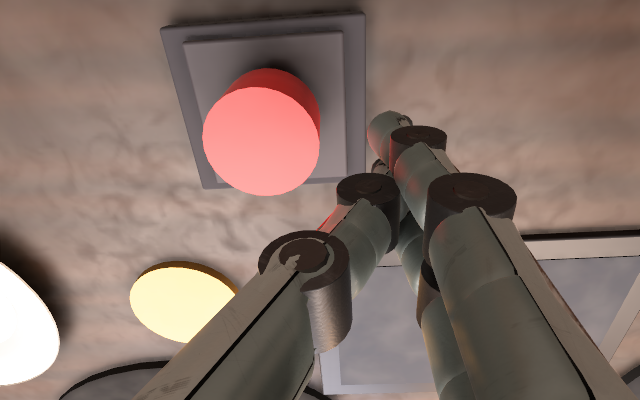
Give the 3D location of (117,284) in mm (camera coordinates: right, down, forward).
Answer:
(-174, 73, 309)

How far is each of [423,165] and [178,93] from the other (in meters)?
0.168

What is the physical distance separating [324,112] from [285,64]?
1.33 inches

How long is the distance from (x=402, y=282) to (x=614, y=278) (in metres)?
0.168

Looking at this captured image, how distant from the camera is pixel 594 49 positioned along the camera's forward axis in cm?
20.6

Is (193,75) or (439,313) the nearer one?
(439,313)

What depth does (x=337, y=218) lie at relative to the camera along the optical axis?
94 millimetres

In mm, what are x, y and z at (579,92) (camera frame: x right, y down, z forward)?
(158, -65, 219)

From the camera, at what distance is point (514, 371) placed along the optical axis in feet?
0.145

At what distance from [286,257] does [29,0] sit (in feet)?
0.747

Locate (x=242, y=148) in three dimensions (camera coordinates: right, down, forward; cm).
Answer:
(-3.7, -2.5, 17.4)

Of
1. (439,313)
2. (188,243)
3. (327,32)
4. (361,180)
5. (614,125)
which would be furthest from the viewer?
(188,243)

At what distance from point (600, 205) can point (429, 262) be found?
9.96 inches

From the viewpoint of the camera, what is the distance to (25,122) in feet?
0.764

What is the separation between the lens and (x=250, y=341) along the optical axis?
6.0 cm

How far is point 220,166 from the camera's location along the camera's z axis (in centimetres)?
17.9

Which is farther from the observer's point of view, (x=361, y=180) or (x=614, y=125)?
(x=614, y=125)

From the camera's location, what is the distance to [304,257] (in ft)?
0.251

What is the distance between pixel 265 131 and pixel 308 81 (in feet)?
0.159

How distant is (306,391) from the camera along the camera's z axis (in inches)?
14.88

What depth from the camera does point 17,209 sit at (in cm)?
26.9

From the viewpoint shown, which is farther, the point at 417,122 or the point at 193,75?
the point at 417,122

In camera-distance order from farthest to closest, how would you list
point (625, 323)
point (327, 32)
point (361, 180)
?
point (625, 323) → point (327, 32) → point (361, 180)
